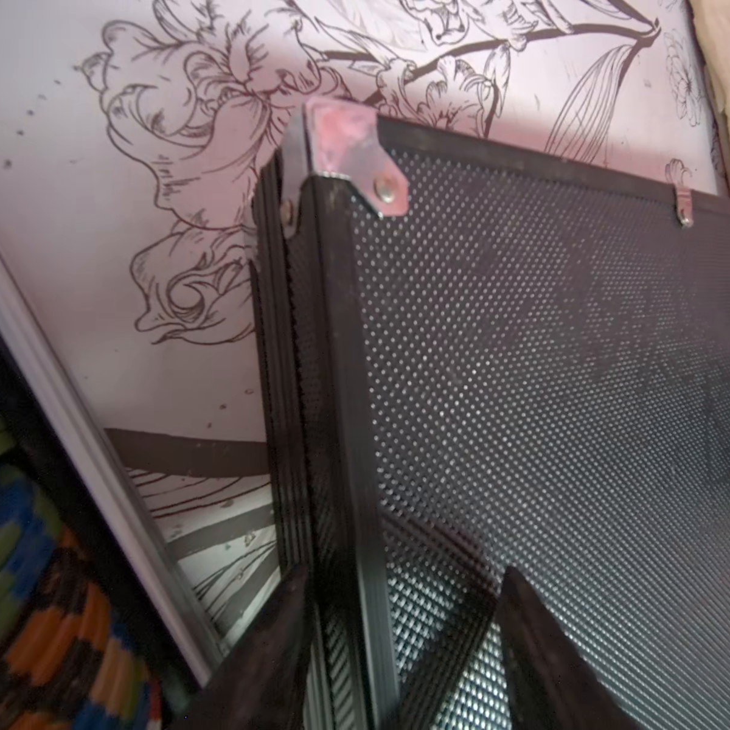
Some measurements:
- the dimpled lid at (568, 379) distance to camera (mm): 118
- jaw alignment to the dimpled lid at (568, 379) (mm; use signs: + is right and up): 46, 30
